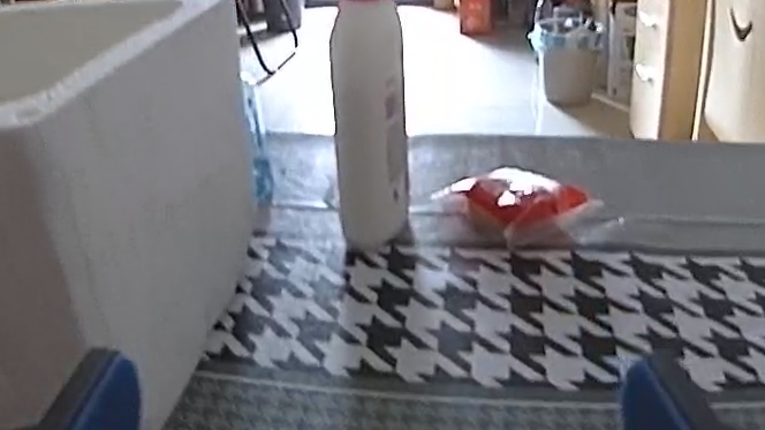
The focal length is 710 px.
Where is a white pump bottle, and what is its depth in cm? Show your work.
Position in the image: (368, 122)
Edge pixels: (330, 82), (403, 78)
Apparent size = √((403 - 330)² + (82 - 78)²) = 73 px
True size ≈ 4.0 cm
Depth = focal length × true size / apparent size = 710 × 4.0 / 73 = 38.9 cm
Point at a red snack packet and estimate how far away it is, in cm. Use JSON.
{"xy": [509, 205], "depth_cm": 41.9}
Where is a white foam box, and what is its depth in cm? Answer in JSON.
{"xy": [33, 191], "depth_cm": 21.0}
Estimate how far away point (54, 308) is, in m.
0.232
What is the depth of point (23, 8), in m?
0.361
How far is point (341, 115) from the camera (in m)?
0.394
